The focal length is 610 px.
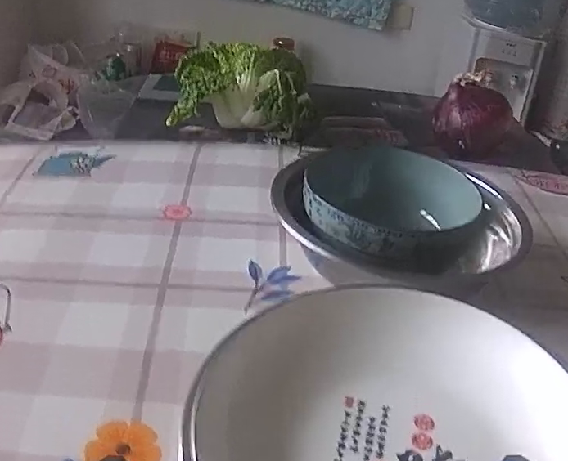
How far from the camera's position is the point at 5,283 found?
14.19 inches

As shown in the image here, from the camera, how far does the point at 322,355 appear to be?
290 millimetres

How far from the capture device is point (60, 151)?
528mm

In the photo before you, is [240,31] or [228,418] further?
[240,31]

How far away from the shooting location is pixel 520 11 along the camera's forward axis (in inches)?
71.14

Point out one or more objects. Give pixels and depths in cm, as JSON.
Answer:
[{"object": "white plate", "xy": [398, 451], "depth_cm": 25.8}, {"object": "purple onion", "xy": [472, 116], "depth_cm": 68.1}, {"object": "teal bowl", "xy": [390, 202], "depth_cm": 42.1}, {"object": "table", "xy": [22, 271], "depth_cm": 37.3}, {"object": "steel bowl", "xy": [505, 247], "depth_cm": 37.2}, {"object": "leafy cabbage", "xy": [243, 83], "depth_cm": 67.3}]

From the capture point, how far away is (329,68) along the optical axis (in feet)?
7.05

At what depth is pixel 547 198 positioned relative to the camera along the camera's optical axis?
0.53 meters

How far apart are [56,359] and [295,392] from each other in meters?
0.13

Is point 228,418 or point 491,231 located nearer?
point 228,418

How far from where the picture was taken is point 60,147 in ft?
1.75

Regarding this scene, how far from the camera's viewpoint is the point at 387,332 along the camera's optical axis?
304 millimetres

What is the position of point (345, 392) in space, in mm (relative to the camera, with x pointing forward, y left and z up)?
(284, -30, -77)

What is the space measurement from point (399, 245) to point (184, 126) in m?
0.44

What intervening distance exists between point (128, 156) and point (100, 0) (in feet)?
5.58

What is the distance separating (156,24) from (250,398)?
6.542ft

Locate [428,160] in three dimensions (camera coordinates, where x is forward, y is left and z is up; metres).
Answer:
(0.423, -0.101, 0.051)

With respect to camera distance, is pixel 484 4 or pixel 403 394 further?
pixel 484 4
